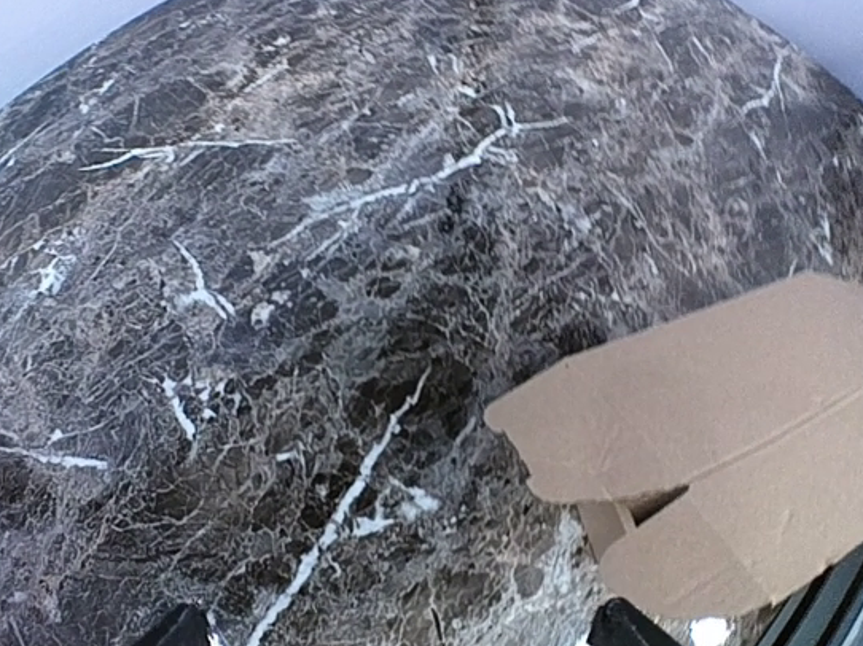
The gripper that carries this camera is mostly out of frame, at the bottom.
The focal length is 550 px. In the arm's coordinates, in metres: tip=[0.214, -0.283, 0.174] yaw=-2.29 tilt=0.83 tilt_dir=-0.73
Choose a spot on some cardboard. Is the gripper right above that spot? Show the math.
Cardboard: at (733, 444)
Where the gripper would land: (404, 598)
Error right in the image ~ 0.114 m
Error up in the image ~ 0.046 m
Image right, in the arm's axes = (cos(yaw), sin(yaw)) = (cos(-2.29), sin(-2.29)) = (-0.659, -0.752)
Image up, in the arm's axes = (-sin(yaw), cos(yaw)) = (0.752, -0.659)
Move = error right * image right + error up * image up = 0.114 * (-0.659, -0.752) + 0.046 * (0.752, -0.659) = (-0.041, -0.116) m
Target = tip + move = (0.214, -0.283) + (-0.041, -0.116) = (0.173, -0.399) m
Length of the move = sqrt((-0.041)**2 + (-0.116)**2) = 0.123 m
Lined up (within 0.02 m)? 0.123 >= 0.02, so no
